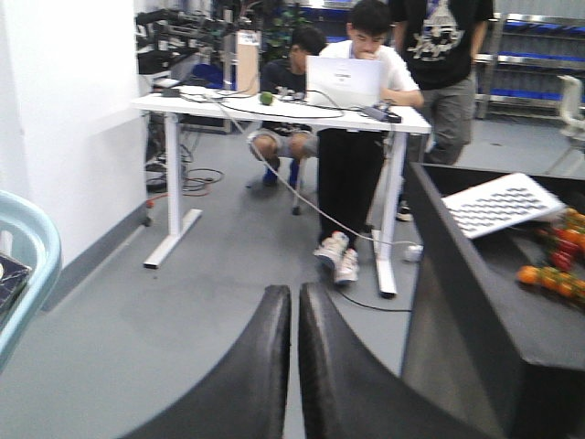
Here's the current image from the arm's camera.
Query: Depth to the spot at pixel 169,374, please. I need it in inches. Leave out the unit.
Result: 59.5
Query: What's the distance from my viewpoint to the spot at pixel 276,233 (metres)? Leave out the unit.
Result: 2.498
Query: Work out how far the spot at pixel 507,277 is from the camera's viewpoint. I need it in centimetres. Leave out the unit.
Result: 78.5
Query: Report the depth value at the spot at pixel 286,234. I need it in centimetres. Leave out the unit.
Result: 249.6
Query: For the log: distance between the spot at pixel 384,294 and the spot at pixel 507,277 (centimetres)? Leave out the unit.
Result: 122.8
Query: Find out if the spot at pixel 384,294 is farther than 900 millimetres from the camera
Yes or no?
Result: yes
